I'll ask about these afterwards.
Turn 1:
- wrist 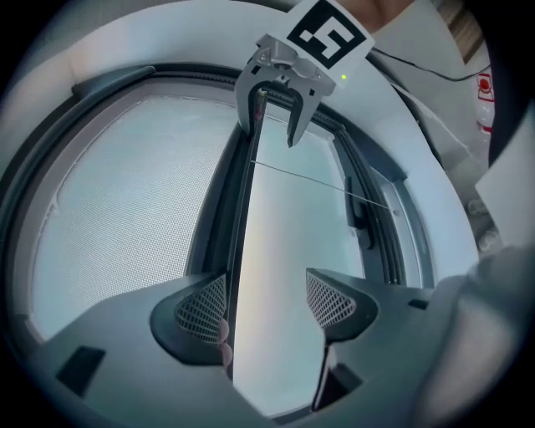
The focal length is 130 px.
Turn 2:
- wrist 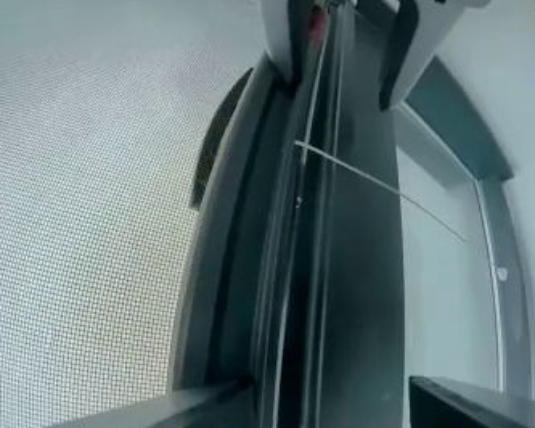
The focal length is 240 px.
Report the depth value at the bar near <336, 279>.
About 11.0 cm from the camera.

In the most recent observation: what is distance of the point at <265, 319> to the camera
That's 9.4 cm.

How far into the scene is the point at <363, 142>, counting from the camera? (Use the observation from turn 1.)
The point at <363, 142> sits about 47.5 cm away.

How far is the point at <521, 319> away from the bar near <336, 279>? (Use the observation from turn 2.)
Looks like 67.1 cm.

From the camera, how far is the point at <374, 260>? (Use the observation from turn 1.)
Somewhere near 21.1 cm.

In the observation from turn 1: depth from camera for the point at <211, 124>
I'd estimate 27.4 cm.

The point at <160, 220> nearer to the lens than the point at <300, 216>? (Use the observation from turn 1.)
yes

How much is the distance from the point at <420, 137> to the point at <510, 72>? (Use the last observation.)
Estimated: 26.9 cm.

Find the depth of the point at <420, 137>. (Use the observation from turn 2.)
The depth is 54.9 cm.

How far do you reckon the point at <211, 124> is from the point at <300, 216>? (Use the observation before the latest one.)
Around 31.8 cm, point to point.

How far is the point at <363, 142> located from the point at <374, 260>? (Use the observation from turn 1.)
About 55.9 cm.

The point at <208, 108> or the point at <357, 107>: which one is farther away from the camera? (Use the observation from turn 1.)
The more distant is the point at <357, 107>.

